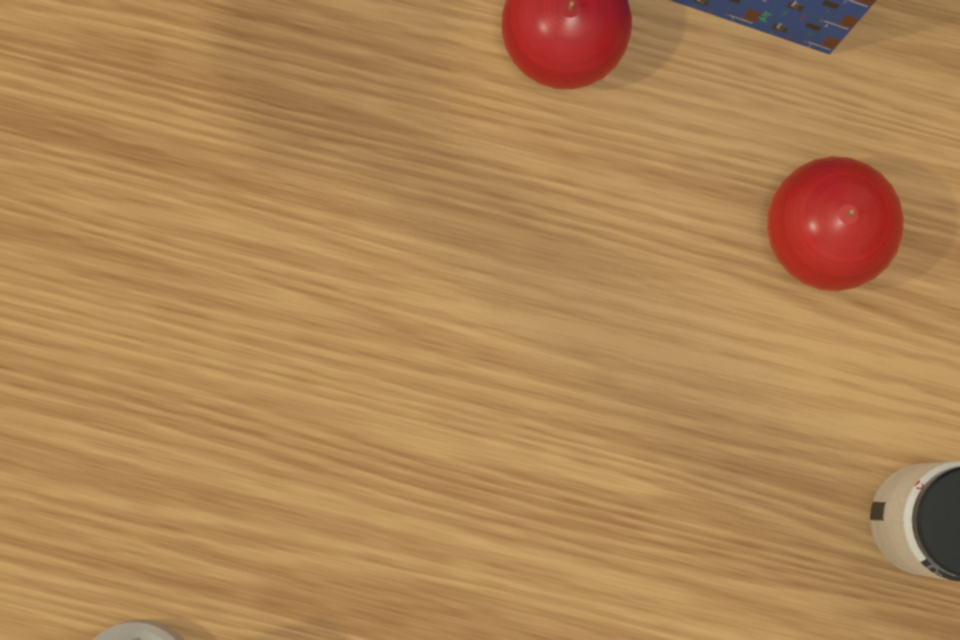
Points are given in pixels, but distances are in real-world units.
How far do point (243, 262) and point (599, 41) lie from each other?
10.07 inches

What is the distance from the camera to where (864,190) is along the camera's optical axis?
1.08m

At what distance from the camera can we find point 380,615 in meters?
1.13

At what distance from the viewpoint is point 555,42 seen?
109.3 cm

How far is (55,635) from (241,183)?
11.66 inches

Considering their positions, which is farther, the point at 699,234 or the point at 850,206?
the point at 699,234

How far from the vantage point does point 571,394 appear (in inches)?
44.98

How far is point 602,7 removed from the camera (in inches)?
43.11

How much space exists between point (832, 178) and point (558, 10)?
18.8 centimetres

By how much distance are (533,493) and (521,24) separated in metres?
0.28

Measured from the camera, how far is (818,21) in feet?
3.63

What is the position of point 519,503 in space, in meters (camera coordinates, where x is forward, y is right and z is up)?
(1.136, 0.024, -0.112)

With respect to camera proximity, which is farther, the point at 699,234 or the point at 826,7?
the point at 699,234

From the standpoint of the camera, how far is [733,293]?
3.773 feet

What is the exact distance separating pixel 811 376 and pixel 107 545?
44.1 cm

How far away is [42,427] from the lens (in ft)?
3.72

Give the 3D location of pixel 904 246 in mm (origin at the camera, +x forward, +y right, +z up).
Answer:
(1155, 263, 45)

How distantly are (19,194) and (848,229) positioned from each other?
50.2 cm

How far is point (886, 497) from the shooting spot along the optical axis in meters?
1.10

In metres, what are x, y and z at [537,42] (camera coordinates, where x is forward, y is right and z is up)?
(1.097, 0.034, 0.163)
